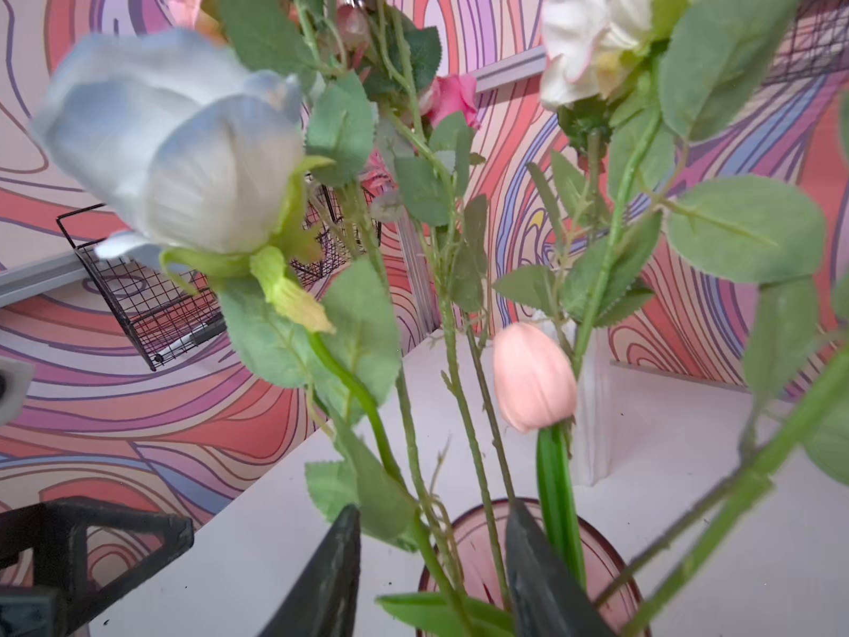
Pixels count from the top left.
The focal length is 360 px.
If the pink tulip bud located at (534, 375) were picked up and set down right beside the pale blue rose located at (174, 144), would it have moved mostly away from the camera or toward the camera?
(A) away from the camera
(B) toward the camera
B
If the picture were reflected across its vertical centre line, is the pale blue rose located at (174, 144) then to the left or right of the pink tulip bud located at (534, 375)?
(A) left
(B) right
B
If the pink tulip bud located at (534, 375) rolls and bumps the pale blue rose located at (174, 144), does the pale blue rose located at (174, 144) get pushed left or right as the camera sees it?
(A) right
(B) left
B
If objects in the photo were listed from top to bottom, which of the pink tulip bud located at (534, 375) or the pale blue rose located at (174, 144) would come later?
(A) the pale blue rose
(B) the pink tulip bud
B
